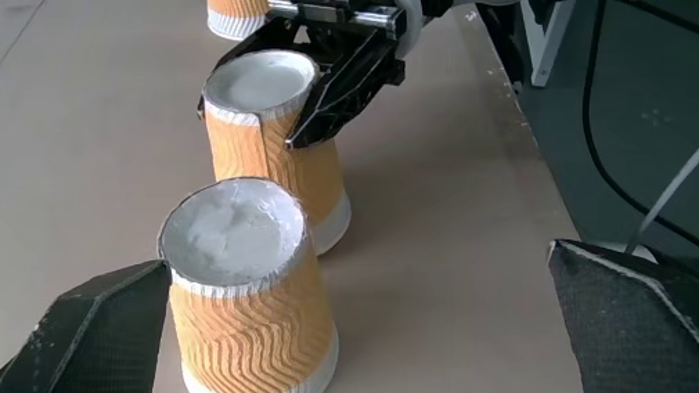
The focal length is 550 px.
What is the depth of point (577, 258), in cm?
8.9
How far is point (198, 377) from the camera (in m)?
0.21
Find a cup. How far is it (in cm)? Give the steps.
Location: (256, 331)
Endpoints: (174, 315), (323, 286)
Size in pixels = √((323 − 174)² + (315 − 286)²) = 152 px
True size ≈ 5.4 cm
Distance from the camera = focal length × true size ÷ size in pixels = 550 × 5.4 ÷ 152 = 19.5 cm
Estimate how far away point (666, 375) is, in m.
0.07
